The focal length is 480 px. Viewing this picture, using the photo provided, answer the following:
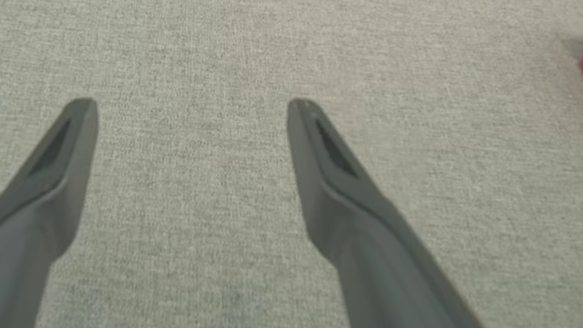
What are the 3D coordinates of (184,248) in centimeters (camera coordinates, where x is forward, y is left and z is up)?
(15.6, 3.4, -2.7)

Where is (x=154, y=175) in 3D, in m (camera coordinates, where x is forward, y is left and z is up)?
(0.164, 0.047, -0.005)

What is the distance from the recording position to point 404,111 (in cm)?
20.8

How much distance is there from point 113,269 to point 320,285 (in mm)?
65

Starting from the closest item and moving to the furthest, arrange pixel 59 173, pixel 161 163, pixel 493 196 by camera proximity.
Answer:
1. pixel 59 173
2. pixel 161 163
3. pixel 493 196

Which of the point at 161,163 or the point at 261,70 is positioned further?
the point at 261,70

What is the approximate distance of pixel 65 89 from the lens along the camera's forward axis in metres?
0.170

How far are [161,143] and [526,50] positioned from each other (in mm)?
183

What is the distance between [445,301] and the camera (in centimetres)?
7.5

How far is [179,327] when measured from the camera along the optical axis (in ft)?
0.476

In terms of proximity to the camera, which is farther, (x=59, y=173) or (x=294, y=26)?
(x=294, y=26)

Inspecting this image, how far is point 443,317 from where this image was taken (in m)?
0.073

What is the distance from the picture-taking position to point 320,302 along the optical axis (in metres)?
0.160

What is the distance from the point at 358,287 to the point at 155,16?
0.531 feet

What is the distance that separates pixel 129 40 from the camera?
0.627 feet

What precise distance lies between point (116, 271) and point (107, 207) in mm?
21

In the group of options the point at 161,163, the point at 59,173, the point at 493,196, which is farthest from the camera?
the point at 493,196

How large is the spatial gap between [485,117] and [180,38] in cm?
13.0

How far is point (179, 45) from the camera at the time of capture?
19.7cm

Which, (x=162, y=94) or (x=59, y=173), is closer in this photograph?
(x=59, y=173)

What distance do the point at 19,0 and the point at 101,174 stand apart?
0.328ft

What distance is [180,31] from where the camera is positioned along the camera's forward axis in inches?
7.92

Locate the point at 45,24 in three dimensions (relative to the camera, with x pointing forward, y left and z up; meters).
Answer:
(0.184, 0.105, 0.059)
